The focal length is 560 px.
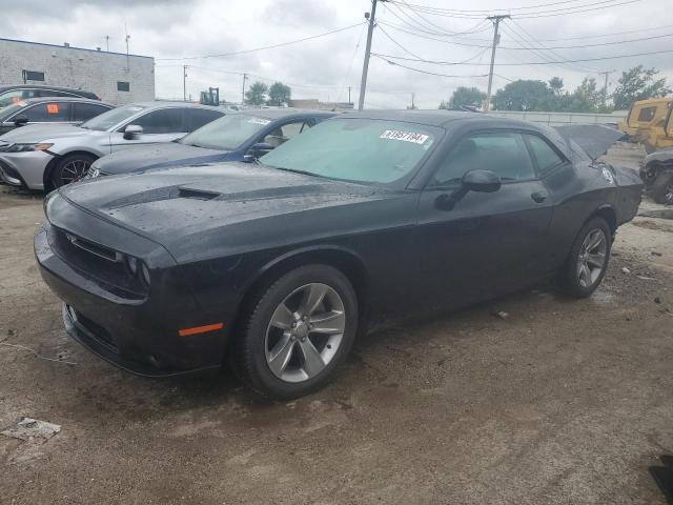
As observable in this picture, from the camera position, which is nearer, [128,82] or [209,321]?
[209,321]

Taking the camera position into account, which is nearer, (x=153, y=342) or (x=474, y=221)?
(x=153, y=342)

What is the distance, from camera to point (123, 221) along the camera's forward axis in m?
2.73

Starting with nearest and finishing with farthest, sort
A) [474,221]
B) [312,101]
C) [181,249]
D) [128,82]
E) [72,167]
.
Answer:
[181,249] < [474,221] < [72,167] < [128,82] < [312,101]

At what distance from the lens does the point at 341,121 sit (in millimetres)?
4457

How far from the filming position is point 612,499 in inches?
94.6

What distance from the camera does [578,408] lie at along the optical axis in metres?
3.15

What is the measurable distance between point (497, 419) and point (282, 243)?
1487 mm

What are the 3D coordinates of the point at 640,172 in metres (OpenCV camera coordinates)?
(6.40, -1.69, 11.79)

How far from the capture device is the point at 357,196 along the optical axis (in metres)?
3.27

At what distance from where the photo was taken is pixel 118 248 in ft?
8.45

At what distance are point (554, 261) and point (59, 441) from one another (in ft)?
12.2

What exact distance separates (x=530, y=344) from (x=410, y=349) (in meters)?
0.93

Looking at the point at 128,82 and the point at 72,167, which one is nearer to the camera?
the point at 72,167

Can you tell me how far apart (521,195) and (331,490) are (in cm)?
262

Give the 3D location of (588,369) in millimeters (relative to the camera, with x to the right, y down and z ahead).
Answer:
(1651, 769, 3678)

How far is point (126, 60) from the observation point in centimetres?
3838

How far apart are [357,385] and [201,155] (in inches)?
153

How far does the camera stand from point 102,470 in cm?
239

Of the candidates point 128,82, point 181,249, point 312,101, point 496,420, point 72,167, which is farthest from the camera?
point 312,101

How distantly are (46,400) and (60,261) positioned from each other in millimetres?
721

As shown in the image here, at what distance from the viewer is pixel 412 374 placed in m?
3.45

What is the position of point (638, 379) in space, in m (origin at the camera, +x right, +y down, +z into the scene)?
(1.93, 0.81, 3.58)
